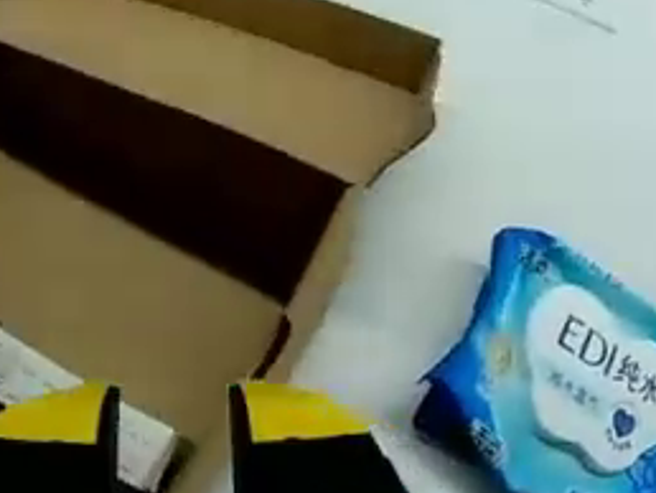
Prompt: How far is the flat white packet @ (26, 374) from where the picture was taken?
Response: 18.9 cm

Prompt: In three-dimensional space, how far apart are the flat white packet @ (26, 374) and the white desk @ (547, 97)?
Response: 36.9 cm

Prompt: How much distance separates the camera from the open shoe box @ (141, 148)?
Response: 25.9 cm

